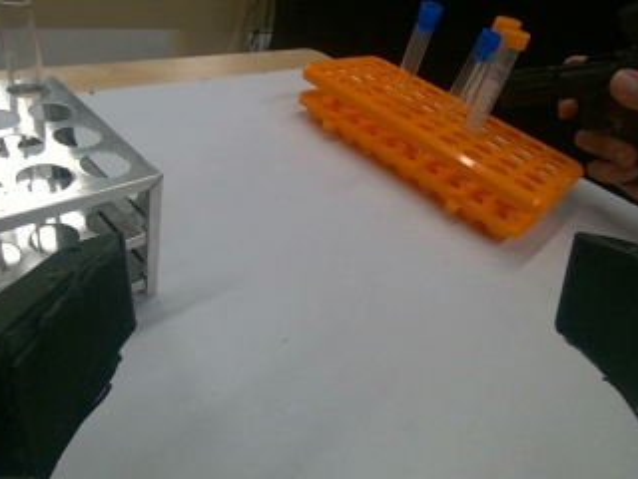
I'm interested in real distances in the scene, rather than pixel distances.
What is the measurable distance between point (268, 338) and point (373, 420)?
64 millimetres

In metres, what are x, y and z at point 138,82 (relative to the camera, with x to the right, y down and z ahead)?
(-0.187, -0.163, 0.439)

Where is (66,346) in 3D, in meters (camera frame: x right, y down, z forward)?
(-0.039, 0.017, 0.066)

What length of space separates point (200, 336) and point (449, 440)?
0.128 meters

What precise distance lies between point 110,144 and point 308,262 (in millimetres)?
134

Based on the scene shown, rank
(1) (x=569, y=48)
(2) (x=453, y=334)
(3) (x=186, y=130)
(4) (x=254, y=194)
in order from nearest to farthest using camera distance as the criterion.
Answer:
(2) (x=453, y=334) < (4) (x=254, y=194) < (3) (x=186, y=130) < (1) (x=569, y=48)

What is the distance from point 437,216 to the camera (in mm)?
355

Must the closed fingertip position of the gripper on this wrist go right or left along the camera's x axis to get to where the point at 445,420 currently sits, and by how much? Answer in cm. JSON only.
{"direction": "right", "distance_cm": 5.7}

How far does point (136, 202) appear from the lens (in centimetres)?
18.9

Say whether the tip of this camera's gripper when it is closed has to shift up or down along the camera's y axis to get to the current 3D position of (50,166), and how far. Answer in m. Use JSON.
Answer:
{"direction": "up", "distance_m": 0.030}

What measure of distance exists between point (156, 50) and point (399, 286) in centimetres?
197.2

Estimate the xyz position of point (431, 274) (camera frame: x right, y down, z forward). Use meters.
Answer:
(0.076, 0.024, 0.297)

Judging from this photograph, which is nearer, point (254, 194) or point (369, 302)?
point (369, 302)

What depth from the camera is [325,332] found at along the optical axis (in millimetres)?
234

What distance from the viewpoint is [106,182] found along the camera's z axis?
0.164 meters

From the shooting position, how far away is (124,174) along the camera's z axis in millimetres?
171

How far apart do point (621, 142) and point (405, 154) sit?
0.175 m

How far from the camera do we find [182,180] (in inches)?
11.81

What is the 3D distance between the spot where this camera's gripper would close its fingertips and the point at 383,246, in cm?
19.8

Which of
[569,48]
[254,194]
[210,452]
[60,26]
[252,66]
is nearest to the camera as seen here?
[210,452]

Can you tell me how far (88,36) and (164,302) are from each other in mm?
1777

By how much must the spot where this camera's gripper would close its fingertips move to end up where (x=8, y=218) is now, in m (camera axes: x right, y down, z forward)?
(-0.108, -0.009, 0.027)

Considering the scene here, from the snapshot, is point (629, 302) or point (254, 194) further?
point (254, 194)

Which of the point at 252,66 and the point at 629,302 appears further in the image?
the point at 252,66

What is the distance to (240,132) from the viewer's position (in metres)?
0.374

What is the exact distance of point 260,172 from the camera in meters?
0.335

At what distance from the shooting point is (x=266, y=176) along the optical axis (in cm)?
33.3
